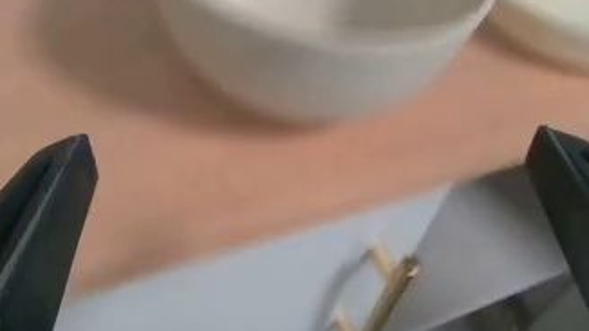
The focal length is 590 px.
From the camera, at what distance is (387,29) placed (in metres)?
0.259

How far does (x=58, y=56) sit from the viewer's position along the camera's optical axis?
9.09 inches

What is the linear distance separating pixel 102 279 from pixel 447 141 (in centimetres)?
15.2

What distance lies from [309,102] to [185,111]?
0.056m

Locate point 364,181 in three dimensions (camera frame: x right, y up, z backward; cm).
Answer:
(2.7, -0.7, -23.1)

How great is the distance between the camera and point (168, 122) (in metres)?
0.221

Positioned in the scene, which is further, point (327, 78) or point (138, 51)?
point (138, 51)

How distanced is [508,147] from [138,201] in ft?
0.539

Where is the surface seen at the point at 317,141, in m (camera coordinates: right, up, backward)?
(0.009, 0.009, -0.234)

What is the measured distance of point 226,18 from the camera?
176 mm

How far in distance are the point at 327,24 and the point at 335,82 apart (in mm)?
90

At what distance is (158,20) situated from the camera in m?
0.258

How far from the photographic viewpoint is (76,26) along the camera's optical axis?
0.245m

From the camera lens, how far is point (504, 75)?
0.288 m

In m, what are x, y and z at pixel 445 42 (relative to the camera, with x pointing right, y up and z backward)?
(0.048, 0.039, -0.190)

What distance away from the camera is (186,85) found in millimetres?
237

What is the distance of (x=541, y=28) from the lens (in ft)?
0.956

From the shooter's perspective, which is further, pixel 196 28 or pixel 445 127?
pixel 445 127

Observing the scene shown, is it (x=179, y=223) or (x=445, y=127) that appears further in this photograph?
(x=445, y=127)

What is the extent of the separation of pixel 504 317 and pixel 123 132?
29.43 inches

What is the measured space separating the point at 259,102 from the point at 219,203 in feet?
0.125
